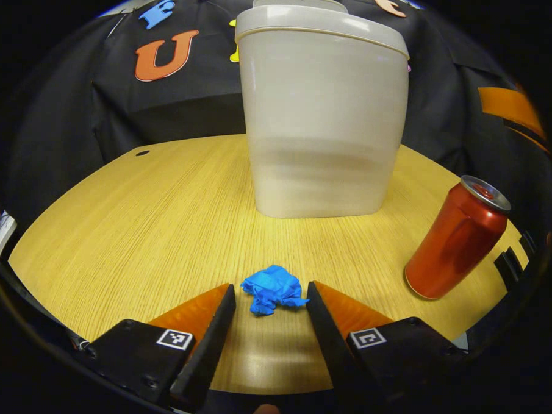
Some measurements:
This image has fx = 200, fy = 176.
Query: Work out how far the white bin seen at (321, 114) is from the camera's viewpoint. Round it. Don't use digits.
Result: Fifteen centimetres
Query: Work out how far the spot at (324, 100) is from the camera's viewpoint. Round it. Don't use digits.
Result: Fifteen centimetres
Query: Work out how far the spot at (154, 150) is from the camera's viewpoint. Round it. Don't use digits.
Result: Fifty-three centimetres
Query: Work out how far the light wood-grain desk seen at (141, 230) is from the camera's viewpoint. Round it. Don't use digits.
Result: Twenty centimetres
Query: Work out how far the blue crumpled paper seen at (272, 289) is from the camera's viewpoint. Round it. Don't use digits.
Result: Thirteen centimetres
